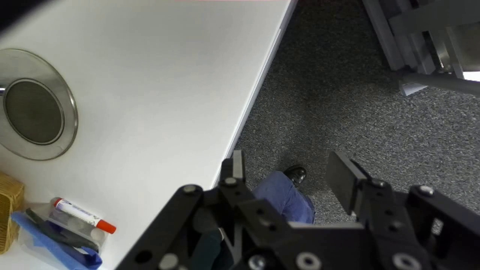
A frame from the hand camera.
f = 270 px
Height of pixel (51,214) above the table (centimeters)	2.7
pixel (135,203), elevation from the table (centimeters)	0.0
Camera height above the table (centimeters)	44.9
